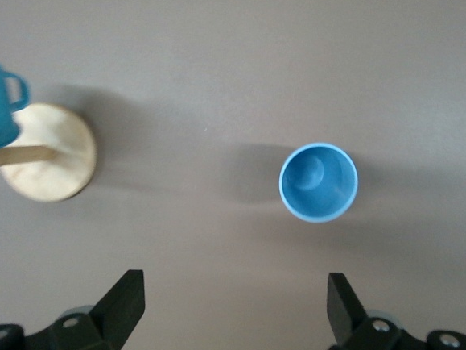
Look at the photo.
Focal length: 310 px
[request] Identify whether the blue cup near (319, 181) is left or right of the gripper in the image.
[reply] right
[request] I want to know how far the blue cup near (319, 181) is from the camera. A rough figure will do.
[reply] approx. 0.42 meters
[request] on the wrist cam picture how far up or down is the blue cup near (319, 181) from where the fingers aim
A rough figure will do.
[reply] up by 0.03 meters
